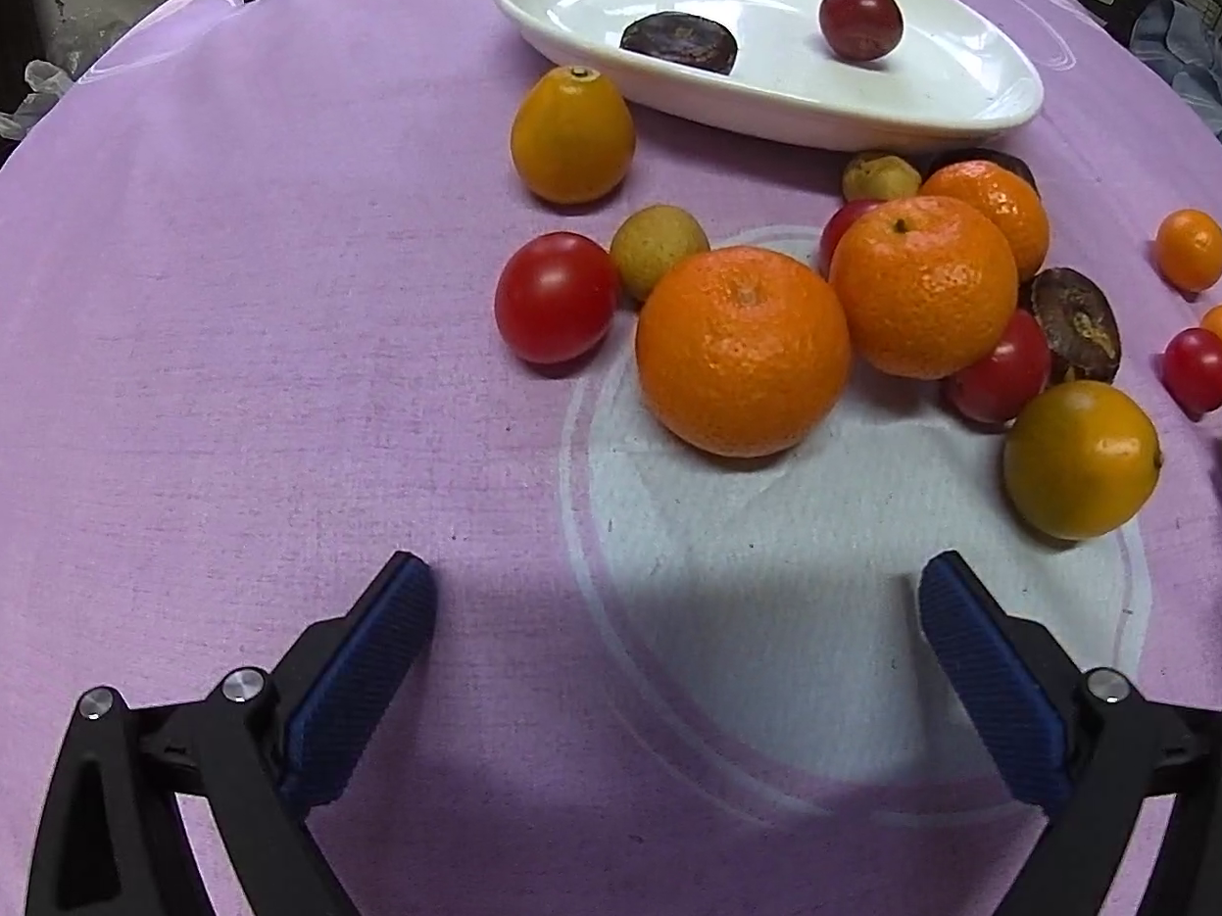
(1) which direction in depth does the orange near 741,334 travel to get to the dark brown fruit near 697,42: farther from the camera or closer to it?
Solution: farther
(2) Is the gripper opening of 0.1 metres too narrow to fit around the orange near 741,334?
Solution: no
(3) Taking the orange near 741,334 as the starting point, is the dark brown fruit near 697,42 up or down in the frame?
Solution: up
